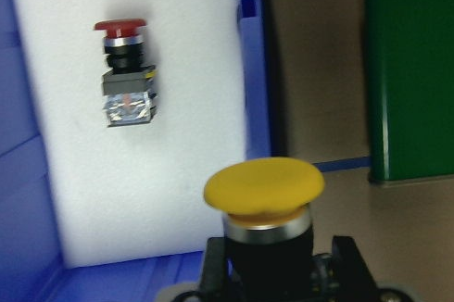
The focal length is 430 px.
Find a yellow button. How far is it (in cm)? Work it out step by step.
Pixel: (263, 186)
Edges: (205, 187), (322, 187)
Size in pixels = 322 − 205 = 117 px
Actual size ≈ 3.9 cm
Depth = focal length × actual size / size in pixels = 430 × 3.9 / 117 = 14.3 cm
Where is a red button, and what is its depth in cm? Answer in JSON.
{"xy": [119, 27], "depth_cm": 30.8}
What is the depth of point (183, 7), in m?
0.337
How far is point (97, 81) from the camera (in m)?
0.348
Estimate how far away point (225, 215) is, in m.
0.140
